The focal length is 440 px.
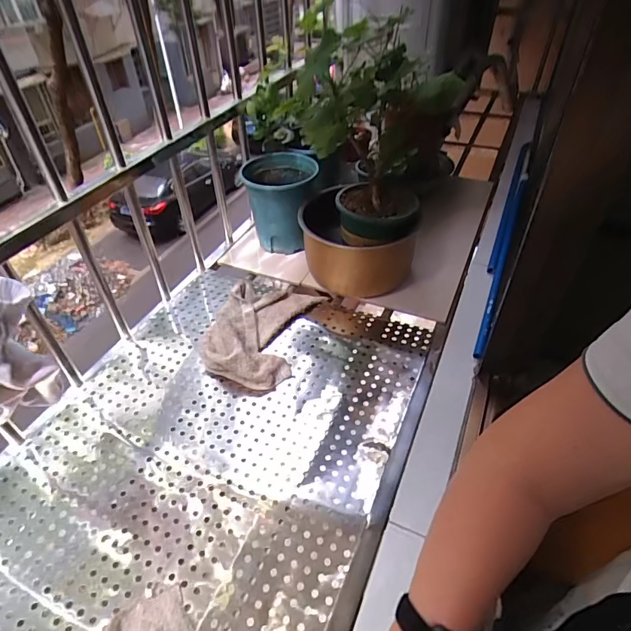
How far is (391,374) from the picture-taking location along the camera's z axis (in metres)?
0.721

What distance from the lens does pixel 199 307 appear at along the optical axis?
84.1 centimetres

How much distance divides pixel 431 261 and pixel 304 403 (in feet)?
1.490

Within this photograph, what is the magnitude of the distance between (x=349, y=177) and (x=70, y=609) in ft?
3.270

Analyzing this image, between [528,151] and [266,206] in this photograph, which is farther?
[528,151]

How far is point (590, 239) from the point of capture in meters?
0.527

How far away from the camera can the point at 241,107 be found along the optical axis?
2.931 feet

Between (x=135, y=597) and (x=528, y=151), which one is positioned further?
(x=528, y=151)

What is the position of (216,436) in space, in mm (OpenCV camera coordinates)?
(-148, 181, 652)

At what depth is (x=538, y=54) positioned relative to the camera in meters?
1.763

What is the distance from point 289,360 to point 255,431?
0.139 meters

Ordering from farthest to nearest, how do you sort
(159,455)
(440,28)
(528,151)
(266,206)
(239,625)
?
(528,151) > (440,28) > (266,206) > (159,455) > (239,625)

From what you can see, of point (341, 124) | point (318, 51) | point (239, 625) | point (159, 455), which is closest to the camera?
point (239, 625)

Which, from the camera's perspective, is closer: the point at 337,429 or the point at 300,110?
the point at 337,429

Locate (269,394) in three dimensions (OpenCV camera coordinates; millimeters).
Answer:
(-75, 127, 702)

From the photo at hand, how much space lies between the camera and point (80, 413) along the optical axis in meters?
0.683

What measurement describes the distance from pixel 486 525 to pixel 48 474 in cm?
57.9

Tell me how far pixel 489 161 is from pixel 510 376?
3.149 ft

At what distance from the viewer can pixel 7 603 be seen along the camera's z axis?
500 millimetres

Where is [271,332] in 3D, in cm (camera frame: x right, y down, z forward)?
(-7.9, 3.0, 78.1)

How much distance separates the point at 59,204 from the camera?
1.934 ft

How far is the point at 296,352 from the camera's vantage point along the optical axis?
761 millimetres

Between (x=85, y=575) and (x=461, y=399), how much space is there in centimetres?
55.3
